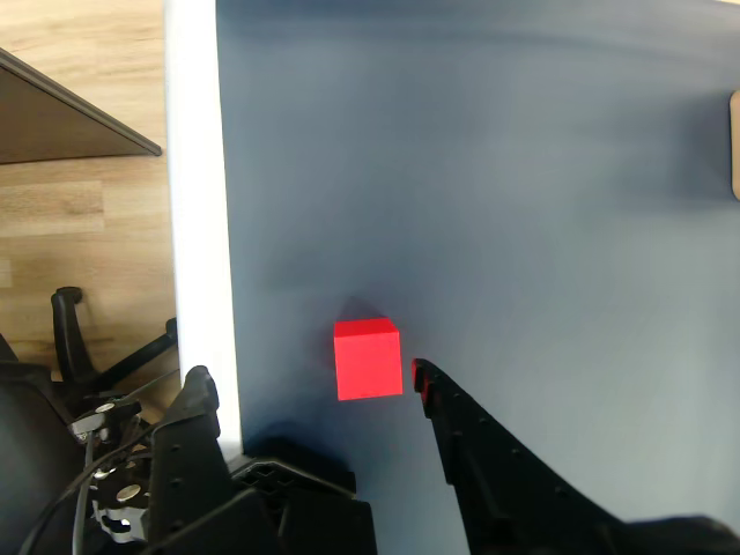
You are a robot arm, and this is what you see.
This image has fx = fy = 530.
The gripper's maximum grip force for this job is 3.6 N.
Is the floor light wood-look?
Yes, it is.
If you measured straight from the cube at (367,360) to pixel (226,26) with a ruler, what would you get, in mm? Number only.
144
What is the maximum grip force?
3.6 N
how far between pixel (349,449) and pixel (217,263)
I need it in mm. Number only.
97
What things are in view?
A red cube on a dark grey surface with a white edge, black gripper fingers, a wood-look floor, a black chair base and part of a tan object at the right edge.
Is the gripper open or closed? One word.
Open
